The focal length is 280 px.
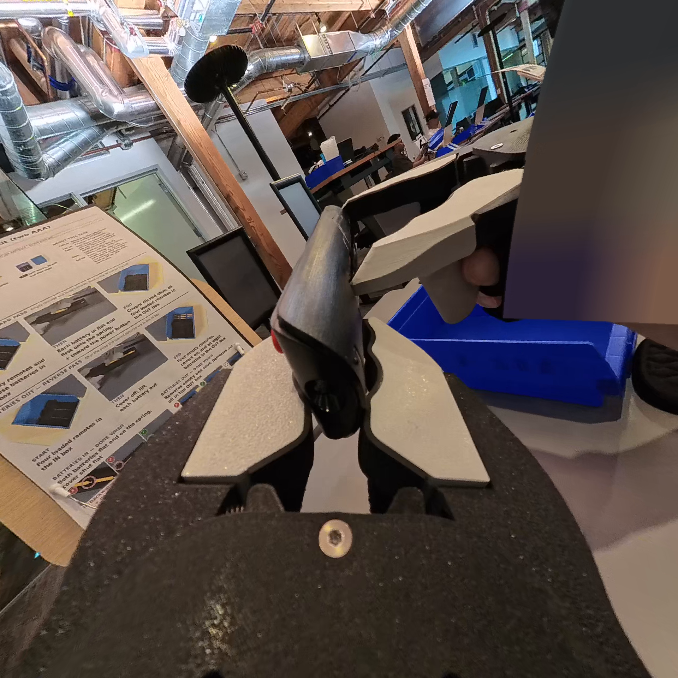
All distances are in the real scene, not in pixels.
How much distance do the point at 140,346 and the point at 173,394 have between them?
0.080 meters

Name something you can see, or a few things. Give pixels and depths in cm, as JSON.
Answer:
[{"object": "blue bin", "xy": [513, 352], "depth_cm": 32.2}, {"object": "black remote", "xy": [322, 330], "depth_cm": 7.3}]

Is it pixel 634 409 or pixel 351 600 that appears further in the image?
pixel 634 409

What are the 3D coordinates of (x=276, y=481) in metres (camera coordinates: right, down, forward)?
(-0.015, 0.035, 0.069)

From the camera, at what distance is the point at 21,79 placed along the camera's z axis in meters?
2.734

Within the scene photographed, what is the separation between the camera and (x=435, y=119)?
15.599ft

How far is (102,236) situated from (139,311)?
0.158 meters

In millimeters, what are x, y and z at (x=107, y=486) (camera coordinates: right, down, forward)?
(-273, 174, 335)

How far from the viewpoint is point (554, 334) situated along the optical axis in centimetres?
42.6

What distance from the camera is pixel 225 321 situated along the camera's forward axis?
0.456m

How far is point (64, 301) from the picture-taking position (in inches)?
15.04

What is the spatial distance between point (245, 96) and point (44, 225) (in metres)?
5.797

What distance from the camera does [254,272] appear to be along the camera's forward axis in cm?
101.8

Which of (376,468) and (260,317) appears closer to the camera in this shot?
(376,468)

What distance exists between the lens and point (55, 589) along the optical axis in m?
1.712

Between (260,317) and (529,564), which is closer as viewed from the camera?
(529,564)

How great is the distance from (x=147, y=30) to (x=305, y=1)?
2240 mm

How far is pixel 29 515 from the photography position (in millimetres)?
303
